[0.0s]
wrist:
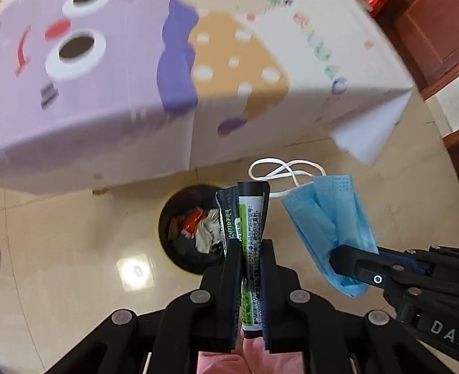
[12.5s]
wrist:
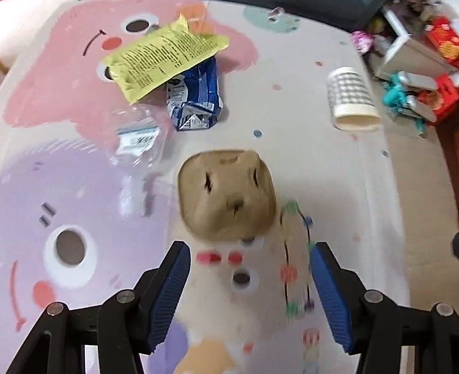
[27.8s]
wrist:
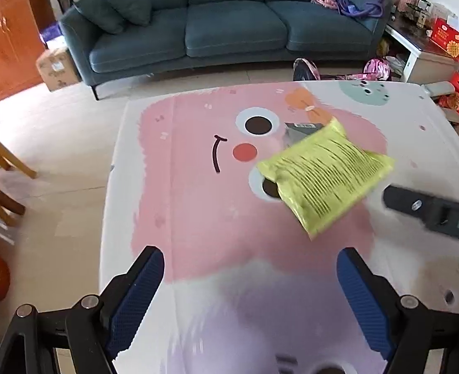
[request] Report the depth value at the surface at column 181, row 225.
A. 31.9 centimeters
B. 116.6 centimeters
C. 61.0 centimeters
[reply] A. 31.9 centimeters
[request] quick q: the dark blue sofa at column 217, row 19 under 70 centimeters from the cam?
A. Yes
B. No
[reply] B. No
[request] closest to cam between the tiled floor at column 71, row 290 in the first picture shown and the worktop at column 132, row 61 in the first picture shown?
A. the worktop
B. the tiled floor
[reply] A. the worktop
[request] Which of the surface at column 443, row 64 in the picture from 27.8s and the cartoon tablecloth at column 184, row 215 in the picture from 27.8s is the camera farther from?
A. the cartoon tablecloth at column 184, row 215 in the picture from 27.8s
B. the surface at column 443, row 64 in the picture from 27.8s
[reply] B. the surface at column 443, row 64 in the picture from 27.8s
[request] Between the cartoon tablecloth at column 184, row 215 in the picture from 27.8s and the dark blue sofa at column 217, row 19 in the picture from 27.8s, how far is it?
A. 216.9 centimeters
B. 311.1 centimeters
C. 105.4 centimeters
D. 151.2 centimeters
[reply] D. 151.2 centimeters
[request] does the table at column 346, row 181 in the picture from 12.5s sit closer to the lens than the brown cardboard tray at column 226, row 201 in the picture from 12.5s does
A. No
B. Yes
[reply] A. No
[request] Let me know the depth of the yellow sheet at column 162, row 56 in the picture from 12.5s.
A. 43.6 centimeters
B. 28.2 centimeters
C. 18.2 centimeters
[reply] B. 28.2 centimeters
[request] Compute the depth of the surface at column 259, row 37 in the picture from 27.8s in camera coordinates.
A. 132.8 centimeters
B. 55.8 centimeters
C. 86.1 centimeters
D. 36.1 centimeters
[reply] A. 132.8 centimeters
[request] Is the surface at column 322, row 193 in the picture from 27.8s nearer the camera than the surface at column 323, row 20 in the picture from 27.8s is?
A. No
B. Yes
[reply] B. Yes
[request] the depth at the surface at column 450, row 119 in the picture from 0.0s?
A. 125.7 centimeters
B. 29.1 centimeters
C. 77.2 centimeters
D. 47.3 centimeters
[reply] A. 125.7 centimeters
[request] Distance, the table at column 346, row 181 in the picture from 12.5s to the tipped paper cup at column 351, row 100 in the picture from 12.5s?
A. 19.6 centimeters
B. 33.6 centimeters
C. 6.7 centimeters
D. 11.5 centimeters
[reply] D. 11.5 centimeters
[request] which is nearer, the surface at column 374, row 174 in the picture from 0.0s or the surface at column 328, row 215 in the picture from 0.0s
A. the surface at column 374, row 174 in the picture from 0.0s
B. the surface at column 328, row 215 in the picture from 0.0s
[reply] B. the surface at column 328, row 215 in the picture from 0.0s
